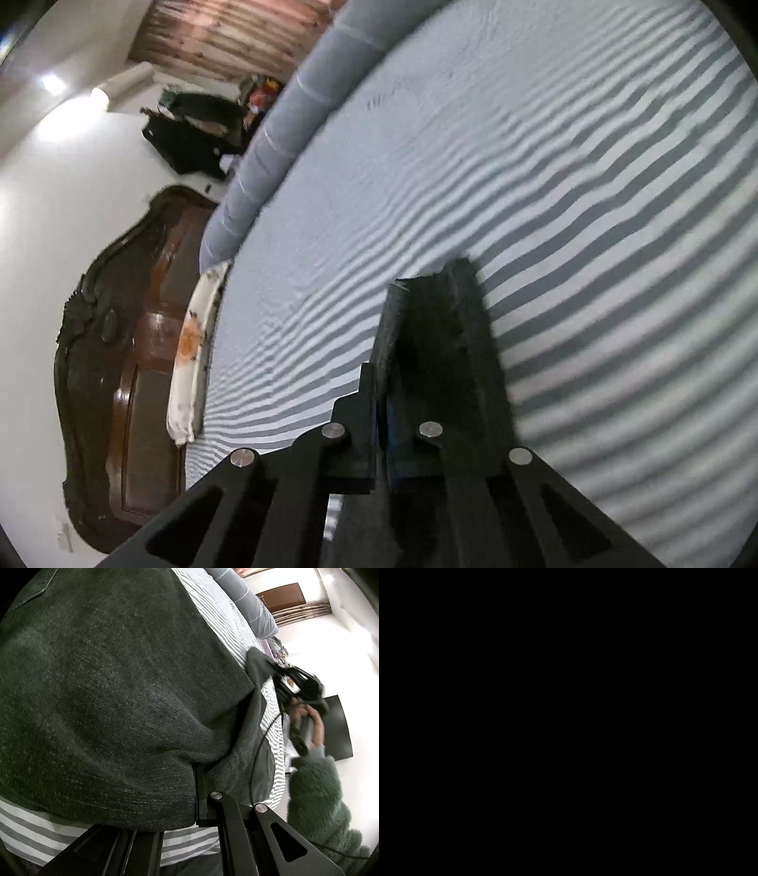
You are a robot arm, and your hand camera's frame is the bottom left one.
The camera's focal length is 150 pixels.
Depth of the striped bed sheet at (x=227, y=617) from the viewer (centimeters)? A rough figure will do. 33
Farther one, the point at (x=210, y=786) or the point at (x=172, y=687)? point at (x=172, y=687)
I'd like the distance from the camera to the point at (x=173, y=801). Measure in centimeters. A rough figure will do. 7
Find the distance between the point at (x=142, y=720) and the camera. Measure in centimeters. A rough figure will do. 9
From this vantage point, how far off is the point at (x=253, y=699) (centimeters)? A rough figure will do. 19
